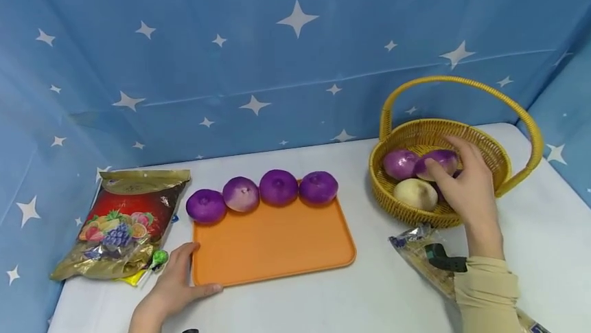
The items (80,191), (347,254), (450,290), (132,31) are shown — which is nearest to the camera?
(132,31)

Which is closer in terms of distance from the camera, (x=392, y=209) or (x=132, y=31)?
(x=132, y=31)

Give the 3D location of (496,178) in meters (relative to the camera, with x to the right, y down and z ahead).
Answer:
(0.382, 0.024, 0.651)

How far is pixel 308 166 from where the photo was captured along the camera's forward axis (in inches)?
28.12

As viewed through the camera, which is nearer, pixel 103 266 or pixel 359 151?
pixel 103 266

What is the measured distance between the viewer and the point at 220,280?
0.589 metres

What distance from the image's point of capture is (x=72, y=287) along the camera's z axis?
1.930 feet

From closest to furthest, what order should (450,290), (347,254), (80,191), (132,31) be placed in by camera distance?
(132,31) < (450,290) < (347,254) < (80,191)

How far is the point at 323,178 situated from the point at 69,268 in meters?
0.518

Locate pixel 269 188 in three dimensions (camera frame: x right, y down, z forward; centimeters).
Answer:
(-5.3, 5.1, 66.1)

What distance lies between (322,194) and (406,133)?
0.242 meters

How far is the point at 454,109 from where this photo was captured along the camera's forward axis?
76.6 cm

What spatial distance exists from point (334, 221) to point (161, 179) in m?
0.388

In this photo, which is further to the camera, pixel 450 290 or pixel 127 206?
pixel 127 206

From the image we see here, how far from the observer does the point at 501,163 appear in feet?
2.137

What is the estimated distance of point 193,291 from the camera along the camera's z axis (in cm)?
53.6

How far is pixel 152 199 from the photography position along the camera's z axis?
64.9cm

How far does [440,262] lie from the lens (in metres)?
0.501

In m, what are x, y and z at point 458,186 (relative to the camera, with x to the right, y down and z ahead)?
(0.240, 0.032, 0.501)

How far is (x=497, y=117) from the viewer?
829 mm

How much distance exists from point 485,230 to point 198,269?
18.77 inches

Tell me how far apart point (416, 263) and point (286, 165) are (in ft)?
1.065

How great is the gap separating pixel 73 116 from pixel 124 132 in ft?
0.327
